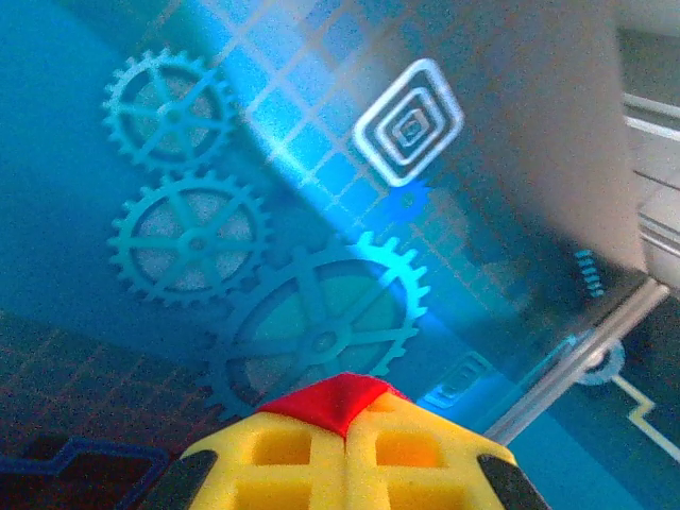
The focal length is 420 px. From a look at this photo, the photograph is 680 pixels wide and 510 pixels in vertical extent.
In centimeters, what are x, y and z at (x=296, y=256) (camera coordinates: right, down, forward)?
(-4.0, 0.2, 38.5)

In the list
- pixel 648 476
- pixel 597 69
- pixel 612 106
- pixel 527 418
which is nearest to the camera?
pixel 597 69

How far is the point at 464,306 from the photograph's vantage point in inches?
22.55

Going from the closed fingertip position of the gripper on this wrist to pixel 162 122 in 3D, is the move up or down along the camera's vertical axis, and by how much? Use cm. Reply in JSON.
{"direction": "up", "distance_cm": 12.0}

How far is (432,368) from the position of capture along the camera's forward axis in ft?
2.055

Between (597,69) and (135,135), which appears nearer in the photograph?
(135,135)

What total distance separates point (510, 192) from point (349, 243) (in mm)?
213

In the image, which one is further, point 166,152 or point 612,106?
point 612,106

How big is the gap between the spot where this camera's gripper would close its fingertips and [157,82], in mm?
243

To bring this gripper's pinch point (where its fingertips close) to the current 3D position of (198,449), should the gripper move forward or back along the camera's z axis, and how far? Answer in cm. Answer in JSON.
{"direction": "back", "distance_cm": 2.8}

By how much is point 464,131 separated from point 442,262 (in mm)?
162

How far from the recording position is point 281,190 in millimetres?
339

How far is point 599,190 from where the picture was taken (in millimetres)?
572

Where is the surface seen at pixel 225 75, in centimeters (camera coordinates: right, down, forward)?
(-7.5, -11.8, 27.1)

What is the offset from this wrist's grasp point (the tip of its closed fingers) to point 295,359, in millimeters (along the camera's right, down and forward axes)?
(-51, 84, 374)

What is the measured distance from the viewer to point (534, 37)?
1.224ft

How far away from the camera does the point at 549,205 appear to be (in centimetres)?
53.4

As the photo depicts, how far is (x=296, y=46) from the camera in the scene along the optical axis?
282mm

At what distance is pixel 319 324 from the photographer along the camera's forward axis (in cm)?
45.4

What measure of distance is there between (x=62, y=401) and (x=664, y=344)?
97.1 cm

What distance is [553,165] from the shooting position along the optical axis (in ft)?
1.606

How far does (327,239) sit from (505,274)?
1.012ft

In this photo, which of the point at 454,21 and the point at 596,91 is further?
the point at 596,91

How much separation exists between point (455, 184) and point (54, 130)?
13.60 inches

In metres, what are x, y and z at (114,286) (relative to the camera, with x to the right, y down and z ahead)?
(-0.173, 0.024, 0.315)

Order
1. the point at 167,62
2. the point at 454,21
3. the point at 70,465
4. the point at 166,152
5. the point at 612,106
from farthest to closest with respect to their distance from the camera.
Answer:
the point at 612,106, the point at 70,465, the point at 454,21, the point at 166,152, the point at 167,62

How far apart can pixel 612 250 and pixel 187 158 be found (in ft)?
2.301
